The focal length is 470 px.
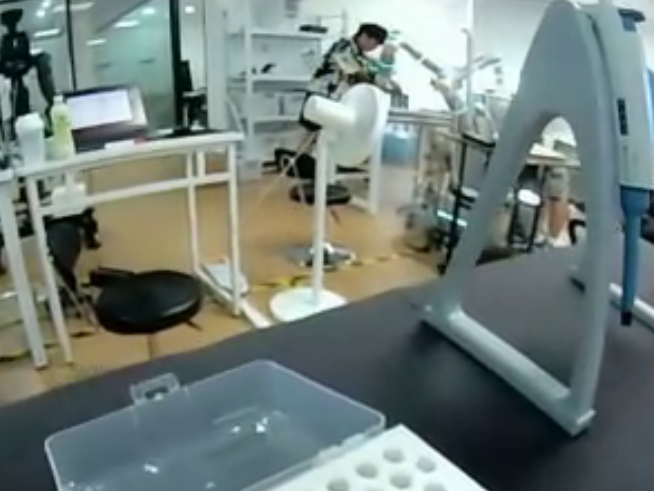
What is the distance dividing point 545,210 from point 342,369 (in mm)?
3118

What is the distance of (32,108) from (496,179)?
3.15m

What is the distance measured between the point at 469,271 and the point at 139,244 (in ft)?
8.70

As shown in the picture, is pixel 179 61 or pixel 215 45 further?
pixel 179 61

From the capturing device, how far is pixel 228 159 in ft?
5.59

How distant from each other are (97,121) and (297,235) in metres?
1.53

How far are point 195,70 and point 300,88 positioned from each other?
4.939 feet

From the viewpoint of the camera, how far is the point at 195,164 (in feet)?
5.91

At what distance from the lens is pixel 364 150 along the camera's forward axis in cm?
170.8

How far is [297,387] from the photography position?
0.24 m

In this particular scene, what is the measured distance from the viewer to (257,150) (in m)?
4.66

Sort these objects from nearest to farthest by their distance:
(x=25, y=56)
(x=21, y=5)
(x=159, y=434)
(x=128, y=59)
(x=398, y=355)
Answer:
(x=159, y=434), (x=398, y=355), (x=25, y=56), (x=21, y=5), (x=128, y=59)

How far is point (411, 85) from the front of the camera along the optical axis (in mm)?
3761

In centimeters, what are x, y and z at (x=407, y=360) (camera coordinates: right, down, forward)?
(6.1, 8.2, 34.3)

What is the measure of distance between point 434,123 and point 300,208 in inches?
47.07

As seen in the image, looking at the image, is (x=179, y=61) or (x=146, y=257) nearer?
(x=146, y=257)

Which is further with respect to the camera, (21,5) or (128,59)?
(128,59)

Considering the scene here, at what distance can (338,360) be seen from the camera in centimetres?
33.2

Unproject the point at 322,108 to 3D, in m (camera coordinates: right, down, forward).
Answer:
(0.001, -0.492, 1.647)

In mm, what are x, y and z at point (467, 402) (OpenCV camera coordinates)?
(98, 100, 300)

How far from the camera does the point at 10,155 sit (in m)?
1.34

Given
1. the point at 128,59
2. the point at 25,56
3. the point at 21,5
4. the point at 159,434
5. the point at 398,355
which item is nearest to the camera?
the point at 159,434

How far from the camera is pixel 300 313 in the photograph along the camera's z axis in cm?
191.4
